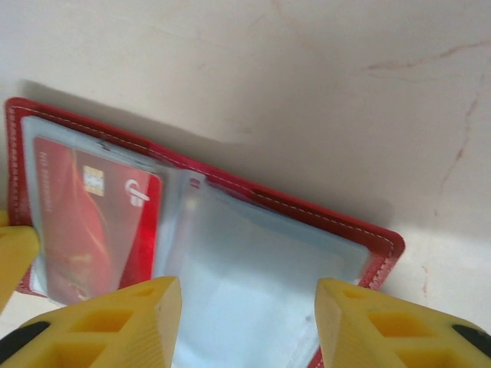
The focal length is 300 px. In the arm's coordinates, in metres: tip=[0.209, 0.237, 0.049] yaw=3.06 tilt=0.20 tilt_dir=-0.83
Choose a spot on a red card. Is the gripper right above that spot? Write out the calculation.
Red card: at (84, 222)
Going straight down, the gripper lands at: (252, 271)
Offset right in the picture ≈ -0.071 m
Offset up in the picture ≈ 0.007 m
Picture right, in the arm's axes = (cos(yaw), sin(yaw)) = (cos(3.06), sin(3.06)) = (-0.997, 0.082)
Picture up, in the arm's axes = (-sin(yaw), cos(yaw)) = (-0.082, -0.997)
Move = offset right × picture right + offset up × picture up = -0.071 × (-0.997, 0.082) + 0.007 × (-0.082, -0.997) = (0.070, -0.013) m
Goal = tip + move = (0.209, 0.237) + (0.070, -0.013) = (0.279, 0.224) m
Length of the move = √(0.070² + (-0.013)²) = 0.071 m
Lined up (within 0.02 m)? 0.071 ≥ 0.02, so no
